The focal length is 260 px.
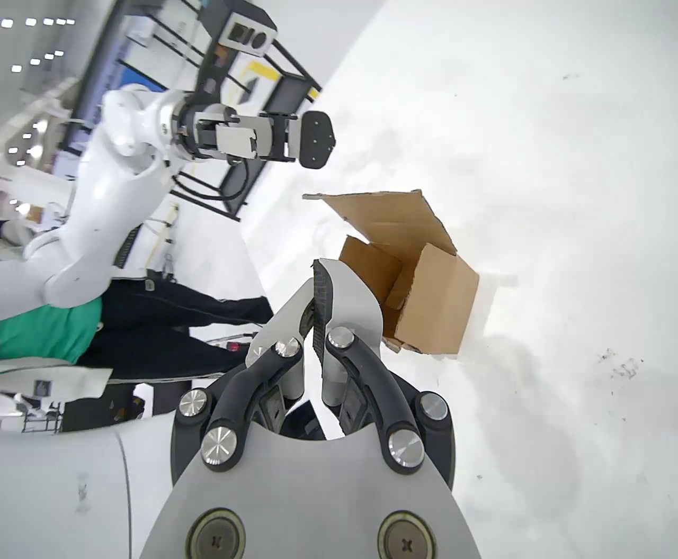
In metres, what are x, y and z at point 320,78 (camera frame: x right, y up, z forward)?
(0.044, 1.424, 1.709)

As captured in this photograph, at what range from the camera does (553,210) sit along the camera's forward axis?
205 millimetres

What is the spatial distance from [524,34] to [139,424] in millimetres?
670

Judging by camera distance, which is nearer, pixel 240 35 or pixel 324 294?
pixel 324 294

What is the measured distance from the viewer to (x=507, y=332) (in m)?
0.214

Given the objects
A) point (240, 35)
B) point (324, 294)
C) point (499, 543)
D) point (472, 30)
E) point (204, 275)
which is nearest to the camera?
point (324, 294)

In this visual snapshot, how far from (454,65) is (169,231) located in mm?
3538

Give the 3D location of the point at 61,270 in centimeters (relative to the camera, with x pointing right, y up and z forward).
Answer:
(-39.6, 1.9, 39.6)

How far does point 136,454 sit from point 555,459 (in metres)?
0.415

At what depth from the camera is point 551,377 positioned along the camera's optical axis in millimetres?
186

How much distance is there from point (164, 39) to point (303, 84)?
10.095 feet

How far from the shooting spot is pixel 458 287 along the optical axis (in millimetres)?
209

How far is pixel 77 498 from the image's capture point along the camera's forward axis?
9.15 inches

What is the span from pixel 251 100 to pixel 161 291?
89.90 inches

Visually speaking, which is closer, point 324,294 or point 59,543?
point 324,294

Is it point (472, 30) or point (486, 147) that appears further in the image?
point (472, 30)

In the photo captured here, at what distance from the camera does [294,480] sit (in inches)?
2.19

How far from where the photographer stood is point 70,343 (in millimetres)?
639

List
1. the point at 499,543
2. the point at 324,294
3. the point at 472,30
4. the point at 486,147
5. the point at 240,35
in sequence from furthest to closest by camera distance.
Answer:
the point at 472,30 > the point at 486,147 > the point at 240,35 > the point at 499,543 > the point at 324,294

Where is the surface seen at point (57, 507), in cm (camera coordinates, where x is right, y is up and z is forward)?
(-23.5, -20.9, 21.8)

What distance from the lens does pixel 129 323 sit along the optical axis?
77.7 centimetres

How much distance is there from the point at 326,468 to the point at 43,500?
0.337 m

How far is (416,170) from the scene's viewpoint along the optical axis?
313mm
